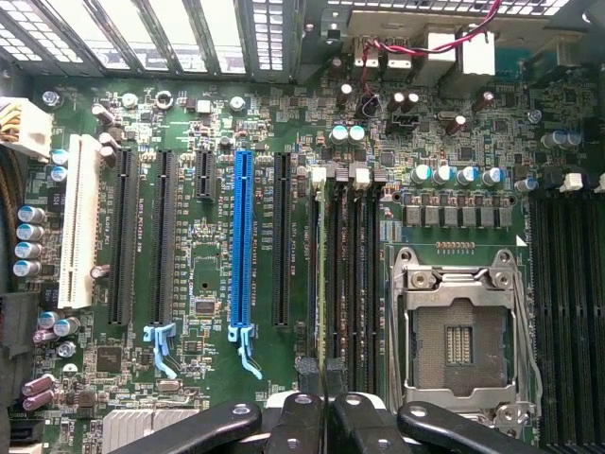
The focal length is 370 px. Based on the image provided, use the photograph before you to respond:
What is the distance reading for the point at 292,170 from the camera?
0.21 metres

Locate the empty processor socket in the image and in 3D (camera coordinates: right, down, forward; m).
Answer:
(458,331), at (0.084, 0.054, 0.200)

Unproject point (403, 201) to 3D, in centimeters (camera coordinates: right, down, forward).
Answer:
(5.6, -1.6, 20.7)

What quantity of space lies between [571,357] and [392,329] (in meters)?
0.10

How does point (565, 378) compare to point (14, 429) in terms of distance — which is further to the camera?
point (565, 378)

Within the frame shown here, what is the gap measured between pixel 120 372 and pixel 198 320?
47mm

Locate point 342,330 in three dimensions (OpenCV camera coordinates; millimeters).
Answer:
(22, 52, 196)

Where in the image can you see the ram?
(322, 274)

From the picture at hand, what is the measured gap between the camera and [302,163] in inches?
8.12

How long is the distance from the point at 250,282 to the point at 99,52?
0.455 feet

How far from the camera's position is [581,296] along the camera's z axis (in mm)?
205

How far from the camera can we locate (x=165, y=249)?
0.632 feet

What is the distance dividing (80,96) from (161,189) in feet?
0.24

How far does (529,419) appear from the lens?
0.20m

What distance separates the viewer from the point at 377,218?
0.20m

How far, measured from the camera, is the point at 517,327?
203 mm

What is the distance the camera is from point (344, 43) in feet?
0.65
